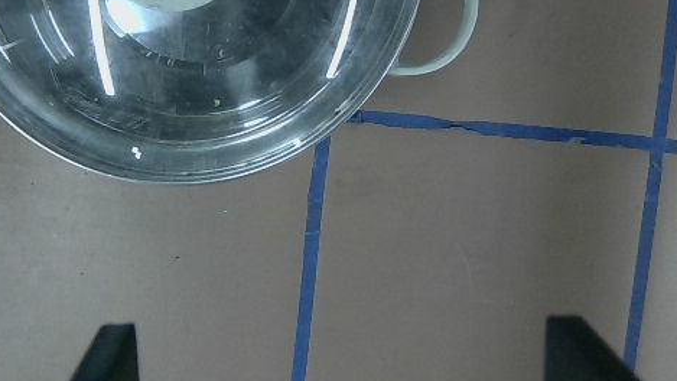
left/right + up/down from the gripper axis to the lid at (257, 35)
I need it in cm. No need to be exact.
3 cm to the left / 6 cm up
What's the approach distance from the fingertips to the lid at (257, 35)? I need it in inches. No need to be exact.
10 in
